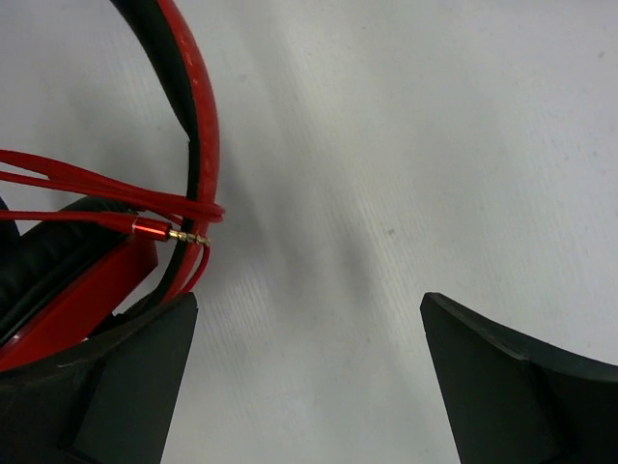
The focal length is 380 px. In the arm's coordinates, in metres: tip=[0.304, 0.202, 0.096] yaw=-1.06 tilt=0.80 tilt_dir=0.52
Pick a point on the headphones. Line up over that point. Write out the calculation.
Headphones: pixel (68, 273)
Where the gripper would land: (312, 261)
Error right in the picture ≈ -0.087 m
Error up in the picture ≈ 0.010 m, after correcting for the viewing angle (in raw pixels, the point is below the landing spot)
Picture right, in the arm's axes = (cos(yaw), sin(yaw)) = (cos(-1.06), sin(-1.06)) = (0.489, -0.872)
Picture up, in the arm's axes = (-sin(yaw), cos(yaw)) = (0.872, 0.489)
Move = error right · picture right + error up · picture up = -0.087 · (0.489, -0.872) + 0.010 · (0.872, 0.489) = (-0.034, 0.081) m
Target = tip + move = (0.304, 0.202) + (-0.034, 0.081) = (0.270, 0.283) m
Length of the move = √((-0.034)² + 0.081²) = 0.088 m
Lined up already (within 0.02 m)? 0.088 ≥ 0.02, so no
